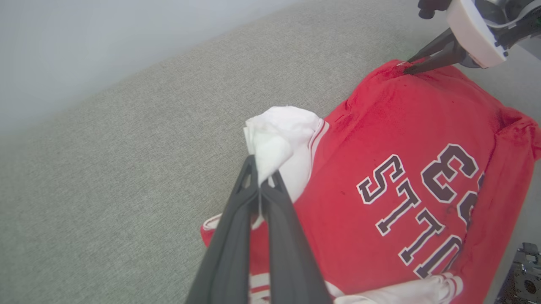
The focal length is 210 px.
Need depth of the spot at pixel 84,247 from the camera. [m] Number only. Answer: 0.182
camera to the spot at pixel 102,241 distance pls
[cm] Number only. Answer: 18.5
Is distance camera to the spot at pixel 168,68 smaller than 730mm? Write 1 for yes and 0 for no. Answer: 1
